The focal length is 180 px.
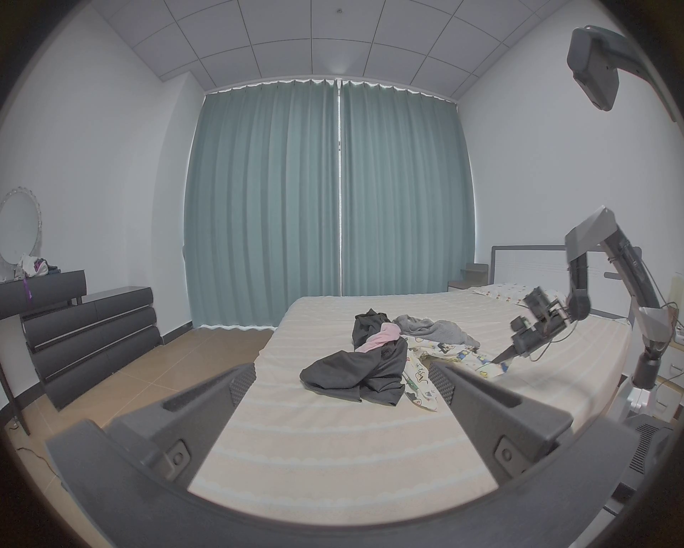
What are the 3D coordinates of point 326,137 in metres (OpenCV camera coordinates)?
(-0.148, -1.396, 1.631)

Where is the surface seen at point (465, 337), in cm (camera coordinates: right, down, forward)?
(45.3, 23.2, 57.4)

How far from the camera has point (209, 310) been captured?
5.658 feet

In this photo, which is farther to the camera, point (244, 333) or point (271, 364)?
point (244, 333)

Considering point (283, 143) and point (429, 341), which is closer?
point (429, 341)

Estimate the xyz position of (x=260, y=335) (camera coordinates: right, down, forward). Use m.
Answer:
(-0.794, 0.609, 1.687)

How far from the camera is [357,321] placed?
0.70 metres

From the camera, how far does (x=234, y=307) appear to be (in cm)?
175.4

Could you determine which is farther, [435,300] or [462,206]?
[462,206]

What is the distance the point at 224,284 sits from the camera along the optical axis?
1716 mm

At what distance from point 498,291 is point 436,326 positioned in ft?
3.72

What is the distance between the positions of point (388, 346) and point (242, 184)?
1939mm

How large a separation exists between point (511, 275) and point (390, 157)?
5.591ft

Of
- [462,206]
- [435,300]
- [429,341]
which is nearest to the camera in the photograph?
[429,341]

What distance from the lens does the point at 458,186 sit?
1825mm

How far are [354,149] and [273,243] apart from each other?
1.26 m

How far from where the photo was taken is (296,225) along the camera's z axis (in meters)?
1.71

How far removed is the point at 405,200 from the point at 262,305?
71.79 inches

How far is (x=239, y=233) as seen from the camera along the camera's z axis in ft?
5.49

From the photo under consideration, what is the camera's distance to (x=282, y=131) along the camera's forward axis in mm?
1587

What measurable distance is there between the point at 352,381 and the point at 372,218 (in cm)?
159.8

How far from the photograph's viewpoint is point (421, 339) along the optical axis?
20.53 inches

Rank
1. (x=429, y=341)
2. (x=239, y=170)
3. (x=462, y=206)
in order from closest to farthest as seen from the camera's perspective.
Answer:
(x=429, y=341), (x=239, y=170), (x=462, y=206)
